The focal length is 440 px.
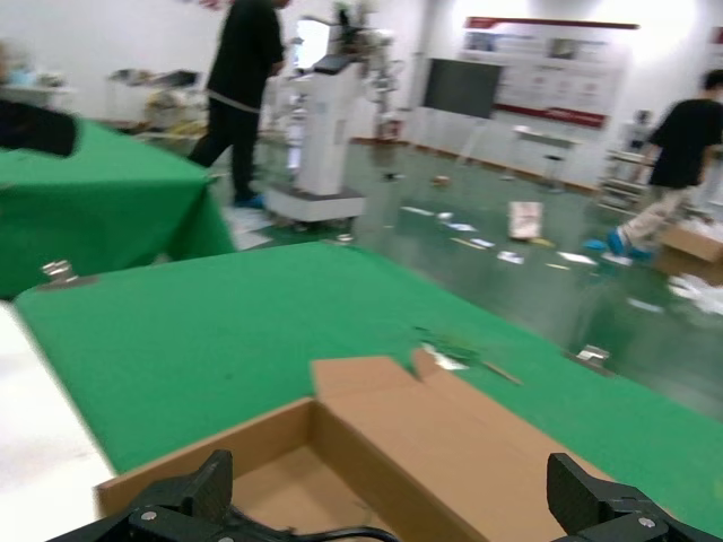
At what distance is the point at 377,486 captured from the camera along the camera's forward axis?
36.2 centimetres

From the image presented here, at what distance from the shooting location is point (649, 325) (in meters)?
2.66

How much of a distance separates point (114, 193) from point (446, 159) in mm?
6315

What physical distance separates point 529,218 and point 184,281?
3.65 meters

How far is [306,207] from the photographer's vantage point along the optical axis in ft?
9.74

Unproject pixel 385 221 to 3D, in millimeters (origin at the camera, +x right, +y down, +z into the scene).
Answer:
(185, -440, 3747)

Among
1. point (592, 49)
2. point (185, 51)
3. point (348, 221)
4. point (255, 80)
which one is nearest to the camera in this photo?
point (255, 80)

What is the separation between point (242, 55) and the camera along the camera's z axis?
267.2 cm

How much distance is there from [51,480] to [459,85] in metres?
7.00

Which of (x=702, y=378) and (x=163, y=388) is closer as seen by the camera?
(x=163, y=388)

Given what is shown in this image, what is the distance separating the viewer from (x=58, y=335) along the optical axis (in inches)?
19.25

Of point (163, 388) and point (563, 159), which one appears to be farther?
point (563, 159)

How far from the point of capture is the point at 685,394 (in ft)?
6.72

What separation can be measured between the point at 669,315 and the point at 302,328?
3027 mm

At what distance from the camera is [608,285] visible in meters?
3.16

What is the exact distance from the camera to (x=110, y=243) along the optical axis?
1.11 m

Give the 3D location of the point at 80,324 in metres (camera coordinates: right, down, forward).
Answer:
(-0.333, 0.060, 0.515)

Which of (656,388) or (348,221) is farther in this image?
(348,221)

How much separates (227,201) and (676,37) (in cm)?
557.2

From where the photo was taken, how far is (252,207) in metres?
3.46

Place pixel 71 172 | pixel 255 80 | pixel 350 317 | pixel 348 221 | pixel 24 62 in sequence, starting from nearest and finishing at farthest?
pixel 350 317 → pixel 71 172 → pixel 255 80 → pixel 348 221 → pixel 24 62

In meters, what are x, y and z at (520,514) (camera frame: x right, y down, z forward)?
(0.123, 0.189, 0.344)

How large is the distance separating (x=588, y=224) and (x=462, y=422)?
4.83 m
